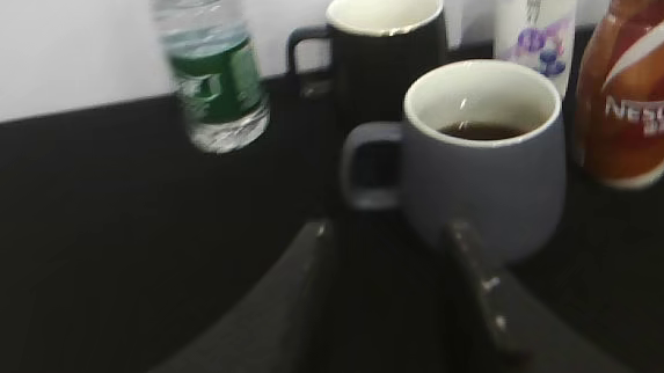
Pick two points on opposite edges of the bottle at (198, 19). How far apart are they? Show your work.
True size: about 7.6 cm
Opposite edges: (158, 30), (242, 9)
Size in pixels = sqrt((242 - 158)^2 + (30 - 9)^2) = 87 px
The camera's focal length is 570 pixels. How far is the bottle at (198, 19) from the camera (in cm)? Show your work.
Distance from the camera = focal length * true size / size in pixels = 570 * 7.6 / 87 = 49.8 cm
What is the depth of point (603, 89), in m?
0.43
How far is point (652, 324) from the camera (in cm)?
37.1
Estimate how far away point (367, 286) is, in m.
0.41
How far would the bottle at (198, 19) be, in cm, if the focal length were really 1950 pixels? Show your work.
Distance from the camera = focal length * true size / size in pixels = 1950 * 7.6 / 87 = 170.3 cm
